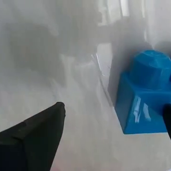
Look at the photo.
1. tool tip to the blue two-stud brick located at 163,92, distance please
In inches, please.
~1.4 in.
